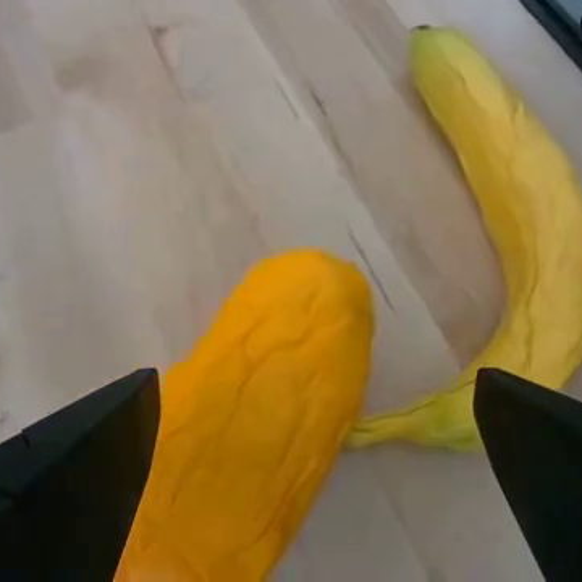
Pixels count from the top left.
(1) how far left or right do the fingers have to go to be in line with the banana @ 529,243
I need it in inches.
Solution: 2.9 inches right
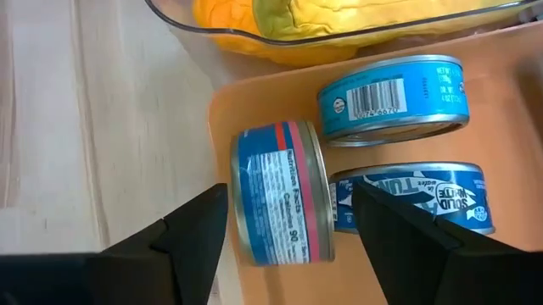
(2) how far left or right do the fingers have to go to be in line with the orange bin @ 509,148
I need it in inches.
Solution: 7.1 inches right
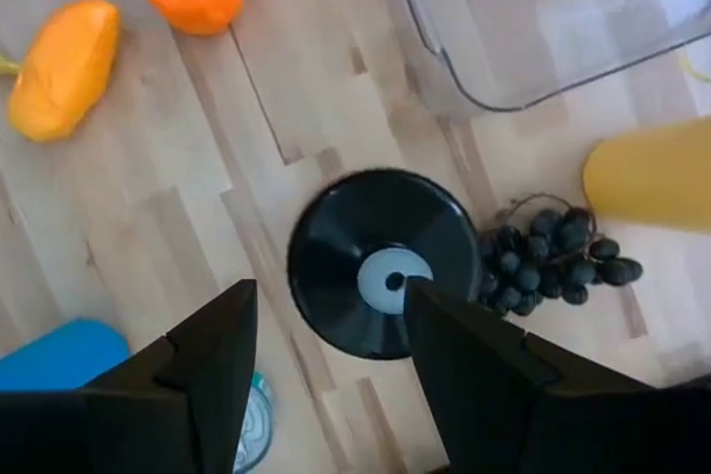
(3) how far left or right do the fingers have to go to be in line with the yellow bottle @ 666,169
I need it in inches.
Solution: 8.1 inches right
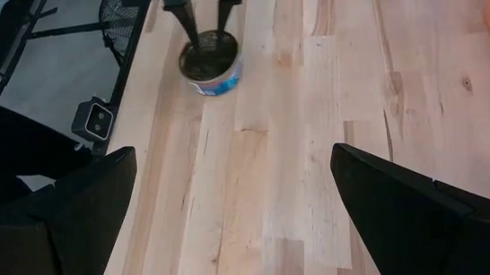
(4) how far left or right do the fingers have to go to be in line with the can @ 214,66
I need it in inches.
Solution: 0.4 inches left
